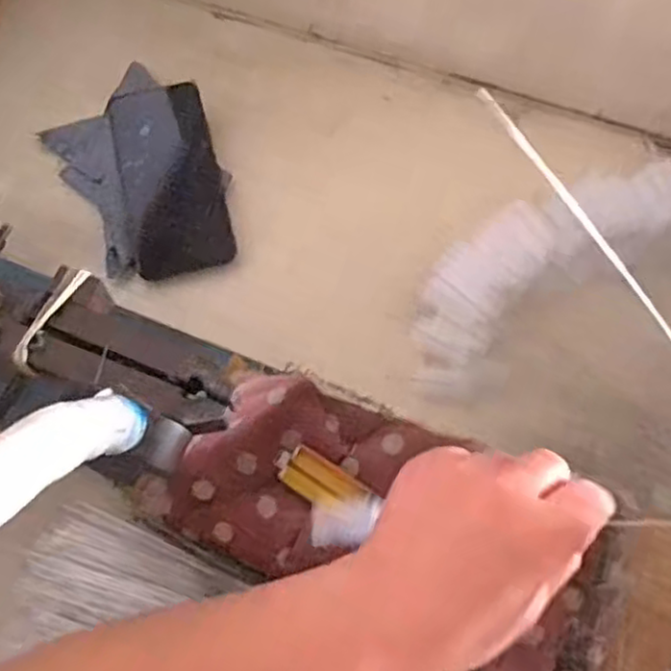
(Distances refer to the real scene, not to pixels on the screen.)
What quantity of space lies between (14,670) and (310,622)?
5.06 inches

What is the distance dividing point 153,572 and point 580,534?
10.21 inches

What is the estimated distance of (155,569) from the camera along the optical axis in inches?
17.75

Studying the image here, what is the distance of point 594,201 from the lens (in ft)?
1.703

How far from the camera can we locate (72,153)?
546mm

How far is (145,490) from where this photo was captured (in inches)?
16.84

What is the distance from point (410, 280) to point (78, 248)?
0.259 m

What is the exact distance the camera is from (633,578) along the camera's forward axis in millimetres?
423

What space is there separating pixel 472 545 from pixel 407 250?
0.287 m

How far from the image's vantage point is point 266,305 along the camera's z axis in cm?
54.0

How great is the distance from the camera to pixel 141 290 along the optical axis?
1.705 ft

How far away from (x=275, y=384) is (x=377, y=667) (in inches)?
6.66

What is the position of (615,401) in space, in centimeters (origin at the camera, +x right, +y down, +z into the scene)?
(18.7, 3.7, 50.5)

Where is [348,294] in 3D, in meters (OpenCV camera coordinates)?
(0.007, -0.038, 0.544)

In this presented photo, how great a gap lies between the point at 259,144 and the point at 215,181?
51 millimetres

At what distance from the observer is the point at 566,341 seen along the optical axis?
0.507 meters

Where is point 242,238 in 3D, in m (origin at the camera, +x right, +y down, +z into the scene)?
(-0.076, -0.082, 0.546)

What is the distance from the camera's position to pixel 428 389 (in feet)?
1.637
